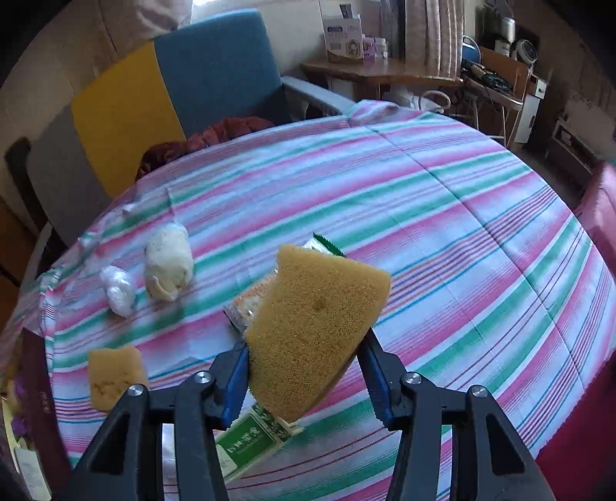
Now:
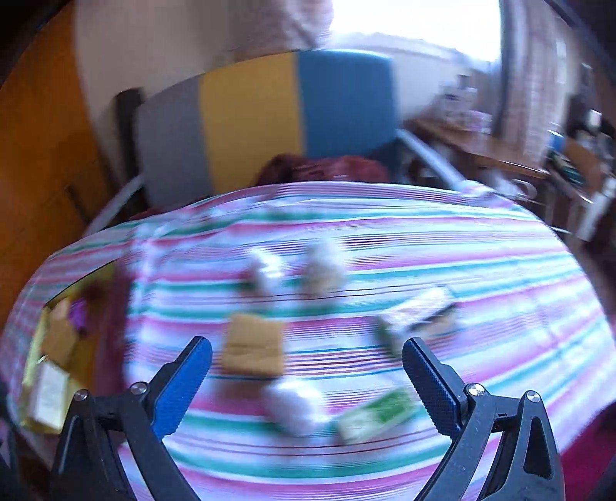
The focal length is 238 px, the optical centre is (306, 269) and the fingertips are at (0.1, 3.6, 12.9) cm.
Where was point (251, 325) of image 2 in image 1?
[101, 361]
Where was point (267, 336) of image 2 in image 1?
[115, 369]
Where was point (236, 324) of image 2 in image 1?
[91, 363]
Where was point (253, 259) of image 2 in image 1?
[103, 282]
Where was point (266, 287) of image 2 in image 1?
[117, 309]
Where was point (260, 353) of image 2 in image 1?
[113, 390]
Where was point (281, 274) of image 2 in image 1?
[127, 290]
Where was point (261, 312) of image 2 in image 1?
[122, 338]
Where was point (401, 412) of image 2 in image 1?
[272, 446]
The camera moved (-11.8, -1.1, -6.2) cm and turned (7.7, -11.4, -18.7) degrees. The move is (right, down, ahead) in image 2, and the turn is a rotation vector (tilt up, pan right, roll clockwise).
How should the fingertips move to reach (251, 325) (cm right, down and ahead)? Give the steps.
In image 1: (101, 361)
Lens distortion: too large to triangulate
Estimated depth ≈ 23.1 cm
Right of the camera ≈ -5.6 cm
Down from the camera ≈ 5.7 cm
From the fingertips = (right, down, depth) - fingertips = (-5.6, 5.7, 23.1) - (0.1, 3.6, 12.9) = (-5.7, 2.1, 10.2) cm
Between the fingers? no
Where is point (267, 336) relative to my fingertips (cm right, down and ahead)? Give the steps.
In image 1: (115, 369)
Lens distortion: too large to triangulate
Estimated depth ≈ 22.6 cm
Right of the camera ≈ -3.8 cm
Down from the camera ≈ 6.6 cm
From the fingertips = (right, down, depth) - fingertips = (-3.8, 6.6, 22.6) - (0.1, 3.6, 12.9) = (-3.9, 3.0, 9.7) cm
Between the fingers? no
